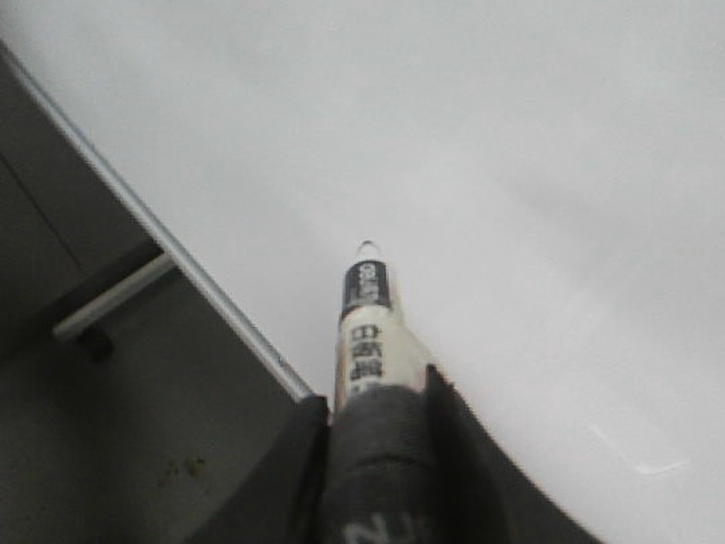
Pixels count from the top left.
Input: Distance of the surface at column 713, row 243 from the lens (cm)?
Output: Close to 25.1 cm.
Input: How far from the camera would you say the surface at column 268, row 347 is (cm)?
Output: 45.2 cm, roughly.
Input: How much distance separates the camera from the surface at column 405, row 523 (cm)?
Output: Approximately 7.4 cm.
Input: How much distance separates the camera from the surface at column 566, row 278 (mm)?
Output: Estimated at 294 mm.
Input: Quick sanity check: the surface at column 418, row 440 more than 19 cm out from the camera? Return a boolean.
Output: False
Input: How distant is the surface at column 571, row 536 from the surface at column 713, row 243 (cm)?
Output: Best guess: 21.6 cm.
